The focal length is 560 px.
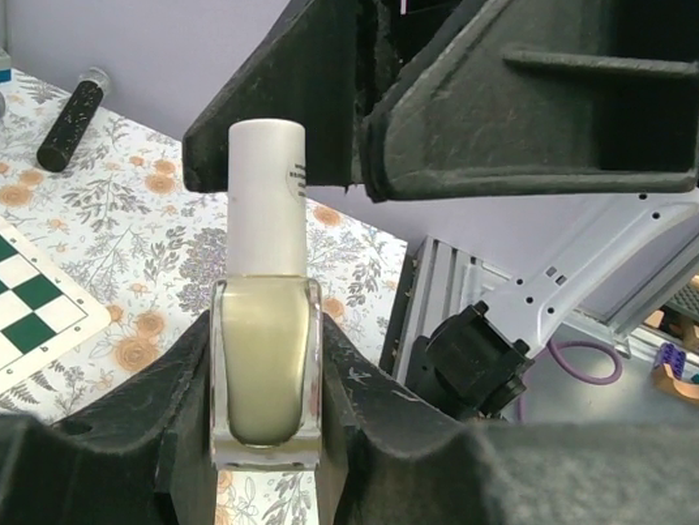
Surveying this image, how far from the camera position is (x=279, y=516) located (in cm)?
47.7

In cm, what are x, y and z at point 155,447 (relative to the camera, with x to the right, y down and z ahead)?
(-2.5, 2.3, 6.9)

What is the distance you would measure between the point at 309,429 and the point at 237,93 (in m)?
0.072

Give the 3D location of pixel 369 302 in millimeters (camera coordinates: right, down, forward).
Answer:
(22, 50, 715)

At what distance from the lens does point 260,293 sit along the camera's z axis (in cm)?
10.0

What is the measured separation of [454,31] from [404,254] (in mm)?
725

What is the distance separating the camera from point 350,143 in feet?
0.486

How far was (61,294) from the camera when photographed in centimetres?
54.5

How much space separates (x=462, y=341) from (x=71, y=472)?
19.49 inches

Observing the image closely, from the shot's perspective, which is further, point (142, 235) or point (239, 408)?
point (142, 235)

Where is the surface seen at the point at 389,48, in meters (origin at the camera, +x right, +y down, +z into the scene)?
(0.010, -0.059, 0.156)

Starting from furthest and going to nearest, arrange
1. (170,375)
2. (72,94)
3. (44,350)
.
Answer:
(72,94) → (44,350) → (170,375)

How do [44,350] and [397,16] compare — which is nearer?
[397,16]

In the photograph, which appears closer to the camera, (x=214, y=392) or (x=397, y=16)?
(x=214, y=392)

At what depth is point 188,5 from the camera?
72.7cm

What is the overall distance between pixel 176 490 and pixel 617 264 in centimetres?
47.9

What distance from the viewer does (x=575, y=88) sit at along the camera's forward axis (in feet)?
0.386

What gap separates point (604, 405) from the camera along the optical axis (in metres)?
0.735

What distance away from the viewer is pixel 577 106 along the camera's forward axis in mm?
119

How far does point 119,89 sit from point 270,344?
846mm

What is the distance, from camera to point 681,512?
0.034 meters

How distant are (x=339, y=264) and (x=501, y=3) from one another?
2.144ft

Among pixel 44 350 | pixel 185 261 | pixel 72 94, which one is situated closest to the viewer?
pixel 44 350
